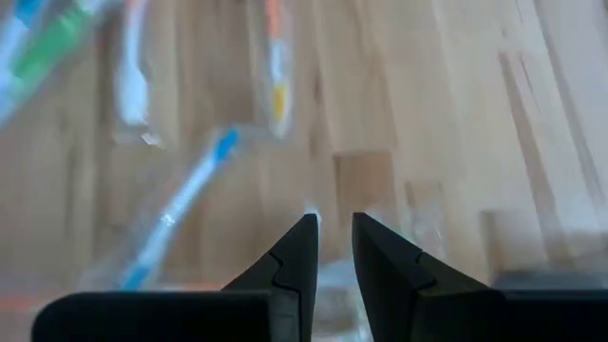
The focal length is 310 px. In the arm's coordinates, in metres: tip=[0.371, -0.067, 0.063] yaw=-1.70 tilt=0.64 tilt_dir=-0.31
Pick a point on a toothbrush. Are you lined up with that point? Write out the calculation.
Toothbrush: at (58, 41)
Going straight down, the gripper lands at: (312, 235)
Error right in the picture ≈ -0.144 m
Error up in the picture ≈ 0.102 m
Picture right, in the arm's axes = (cos(yaw), sin(yaw)) = (cos(-1.70), sin(-1.70)) = (-0.129, -0.992)
Picture up, in the arm's axes = (-sin(yaw), cos(yaw)) = (0.992, -0.129)
Move = error right × picture right + error up × picture up = -0.144 × (-0.129, -0.992) + 0.102 × (0.992, -0.129) = (0.120, 0.130) m
Goal = tip + move = (0.371, -0.067) + (0.120, 0.130) = (0.491, 0.063) m
Length of the move = √(0.120² + 0.130²) = 0.177 m
Lined up (within 0.02 m)? 0.177 ≥ 0.02, so no
